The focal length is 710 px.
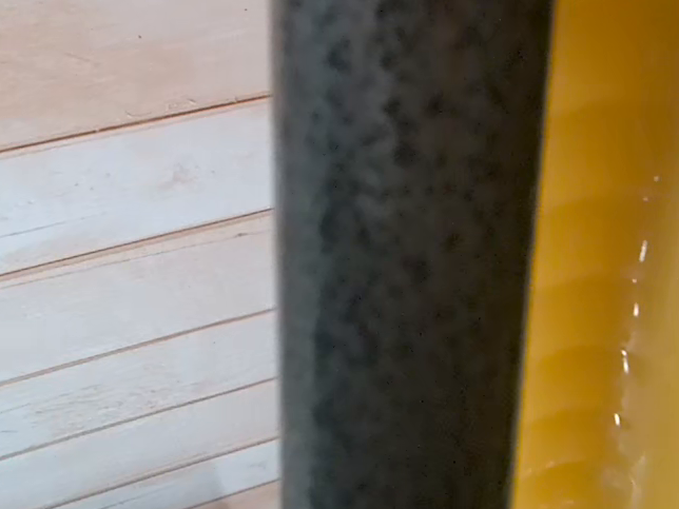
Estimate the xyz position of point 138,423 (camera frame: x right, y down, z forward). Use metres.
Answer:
(-0.121, 0.094, 0.453)

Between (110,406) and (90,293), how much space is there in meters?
0.099

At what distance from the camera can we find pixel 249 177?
1.073 ft

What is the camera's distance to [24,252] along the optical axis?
1.065 feet

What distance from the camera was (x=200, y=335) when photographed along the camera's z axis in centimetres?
40.5

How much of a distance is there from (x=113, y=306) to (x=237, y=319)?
6.8 centimetres

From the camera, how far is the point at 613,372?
17.8 centimetres

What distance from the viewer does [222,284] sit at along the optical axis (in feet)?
1.241

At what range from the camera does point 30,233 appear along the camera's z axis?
0.317 m

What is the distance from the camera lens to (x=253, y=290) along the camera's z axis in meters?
0.389

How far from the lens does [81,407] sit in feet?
1.388

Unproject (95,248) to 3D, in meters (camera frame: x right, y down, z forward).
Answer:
(-0.111, -0.004, 0.335)

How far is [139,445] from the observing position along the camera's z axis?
1.549ft

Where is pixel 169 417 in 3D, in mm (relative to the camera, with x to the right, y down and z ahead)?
(-104, 93, 457)
